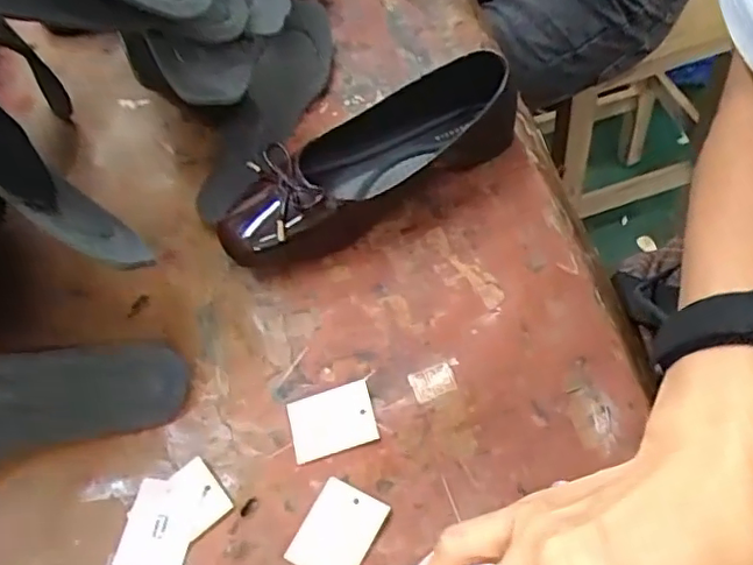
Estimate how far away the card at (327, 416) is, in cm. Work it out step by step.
Edge pixels: (291, 438), (374, 411)
Real span across the line of sight ≈ 5.2 cm
Span in pixels = sqrt((374 - 291)^2 + (438 - 411)^2) = 87 px
Focal length ≈ 660 px
Distance = focal length * real span / span in pixels = 660 * 5.2 / 87 = 39.4 cm
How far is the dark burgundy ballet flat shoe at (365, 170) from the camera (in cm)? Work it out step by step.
Edge pixels: (218, 238), (516, 96)
Real span across the line of sight ≈ 23.6 cm
Span in pixels = sqrt((516 - 218)^2 + (238 - 96)^2) = 330 px
Distance = focal length * real span / span in pixels = 660 * 23.6 / 330 = 47.2 cm
